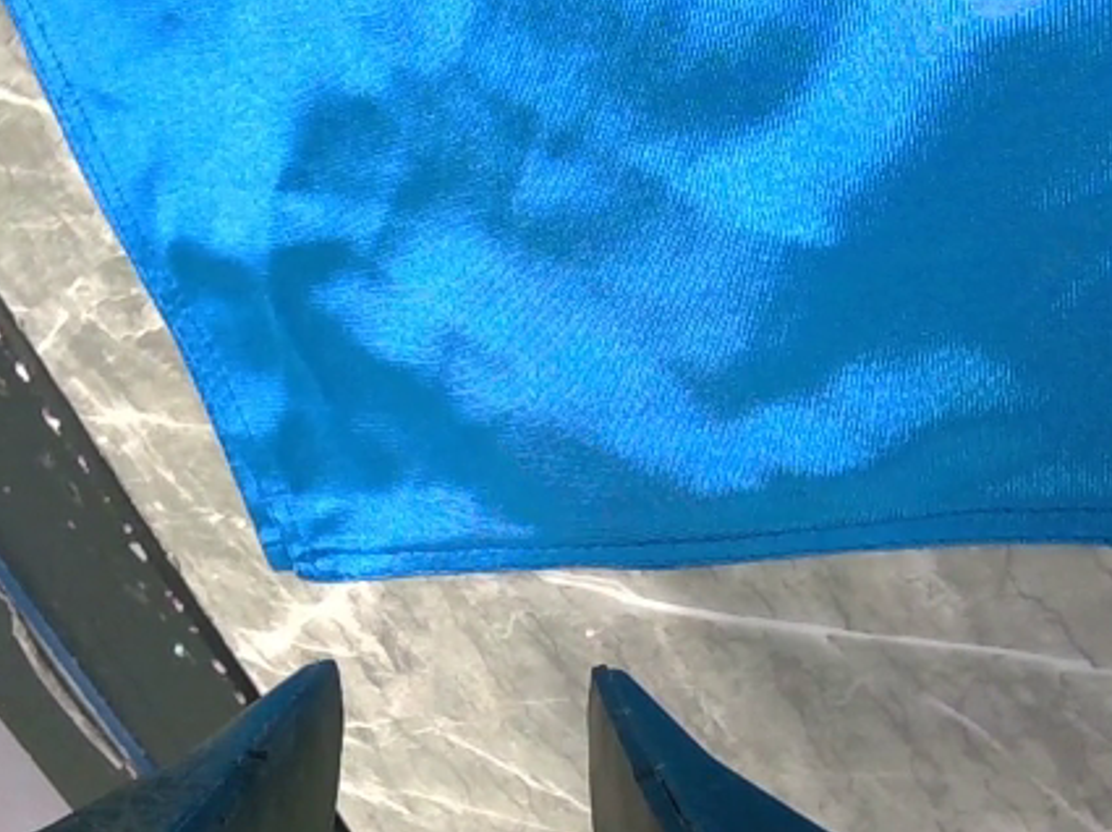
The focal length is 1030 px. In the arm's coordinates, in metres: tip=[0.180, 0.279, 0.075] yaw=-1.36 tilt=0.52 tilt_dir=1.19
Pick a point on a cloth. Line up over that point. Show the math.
Cloth: pixel (548, 255)
Spot straight below the gripper: (610, 498)
Offset right in the picture ≈ -0.014 m
Offset up in the picture ≈ 0.045 m
Picture right, in the arm's axes = (cos(yaw), sin(yaw)) = (cos(-1.36), sin(-1.36)) = (0.209, -0.978)
Picture up, in the arm's axes = (-sin(yaw), cos(yaw)) = (0.978, 0.209)
Move = offset right × picture right + offset up × picture up = -0.014 × (0.209, -0.978) + 0.045 × (0.978, 0.209) = (0.041, 0.023) m
New position = tip + move = (0.180, 0.279) + (0.041, 0.023) = (0.221, 0.302) m
Length of the move = √(0.041² + 0.023²) = 0.047 m
Lined up before moving (within 0.02 m)? 0.047 ≥ 0.02, so no
